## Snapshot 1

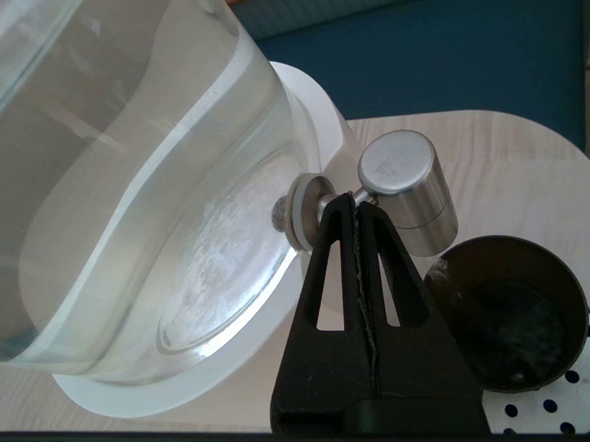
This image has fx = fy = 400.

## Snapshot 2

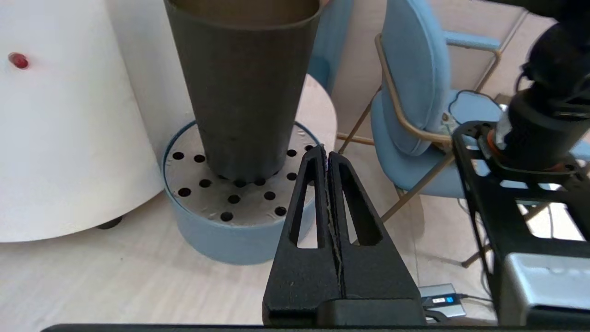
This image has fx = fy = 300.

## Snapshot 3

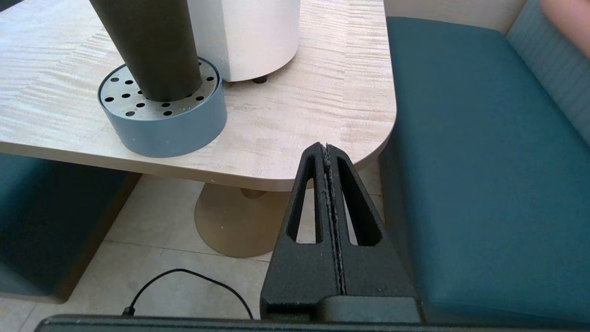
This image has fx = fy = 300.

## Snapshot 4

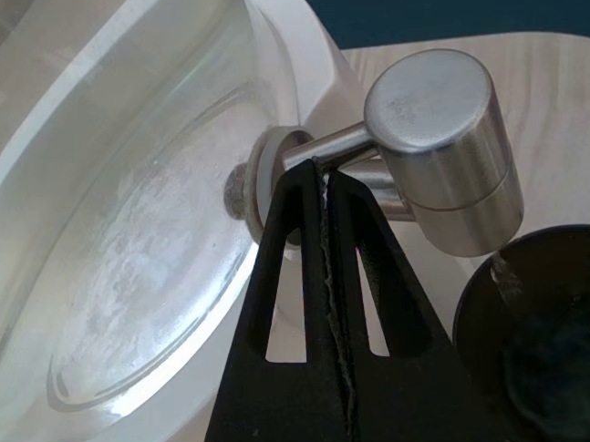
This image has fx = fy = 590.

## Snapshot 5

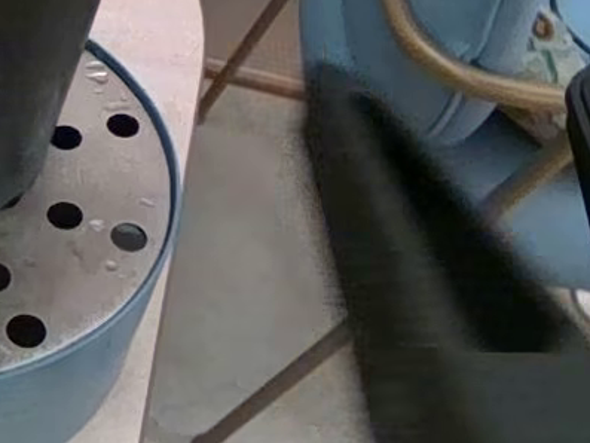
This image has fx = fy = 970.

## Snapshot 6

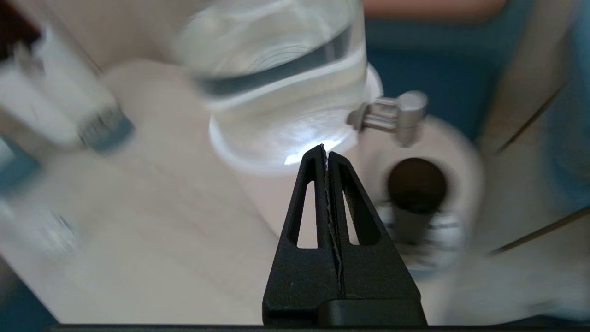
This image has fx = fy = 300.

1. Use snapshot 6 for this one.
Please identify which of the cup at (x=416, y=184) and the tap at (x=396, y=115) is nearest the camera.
tap
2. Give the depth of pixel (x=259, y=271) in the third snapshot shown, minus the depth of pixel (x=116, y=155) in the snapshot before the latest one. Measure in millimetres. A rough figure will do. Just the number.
762
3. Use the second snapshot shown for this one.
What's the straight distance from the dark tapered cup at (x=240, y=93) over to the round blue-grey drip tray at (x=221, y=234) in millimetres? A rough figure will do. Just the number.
93
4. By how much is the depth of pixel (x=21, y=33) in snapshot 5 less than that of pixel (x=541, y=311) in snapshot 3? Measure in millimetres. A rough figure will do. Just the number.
379
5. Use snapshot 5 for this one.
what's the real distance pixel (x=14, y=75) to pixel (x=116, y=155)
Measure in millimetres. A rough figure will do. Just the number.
59
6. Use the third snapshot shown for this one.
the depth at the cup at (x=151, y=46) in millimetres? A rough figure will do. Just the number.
248
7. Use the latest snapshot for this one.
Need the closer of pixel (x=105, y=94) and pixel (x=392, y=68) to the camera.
pixel (x=105, y=94)
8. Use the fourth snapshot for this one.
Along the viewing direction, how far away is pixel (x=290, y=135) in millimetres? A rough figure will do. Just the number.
154
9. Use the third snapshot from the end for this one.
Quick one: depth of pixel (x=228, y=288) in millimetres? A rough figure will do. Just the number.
159
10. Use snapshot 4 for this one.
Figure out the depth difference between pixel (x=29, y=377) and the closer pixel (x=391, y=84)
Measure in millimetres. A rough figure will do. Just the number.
37
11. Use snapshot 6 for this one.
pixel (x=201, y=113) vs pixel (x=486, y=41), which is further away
pixel (x=486, y=41)
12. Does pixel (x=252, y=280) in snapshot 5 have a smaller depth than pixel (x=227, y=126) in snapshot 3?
No
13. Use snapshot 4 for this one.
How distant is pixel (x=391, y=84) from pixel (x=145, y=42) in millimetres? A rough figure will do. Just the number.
62
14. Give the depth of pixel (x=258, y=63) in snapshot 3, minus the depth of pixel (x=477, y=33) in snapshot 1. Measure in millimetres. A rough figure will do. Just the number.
-530
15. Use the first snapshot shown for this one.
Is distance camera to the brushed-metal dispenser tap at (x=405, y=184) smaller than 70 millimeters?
No
